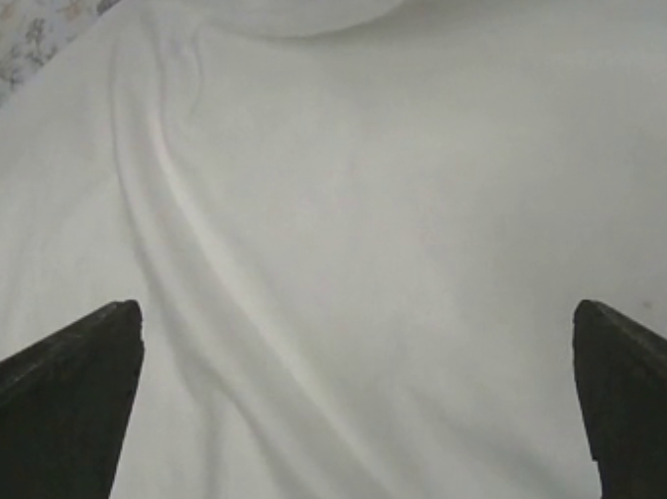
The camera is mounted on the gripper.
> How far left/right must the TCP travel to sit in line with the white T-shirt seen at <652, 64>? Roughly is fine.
104mm right.
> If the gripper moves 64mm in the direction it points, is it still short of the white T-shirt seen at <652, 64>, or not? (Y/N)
Y.
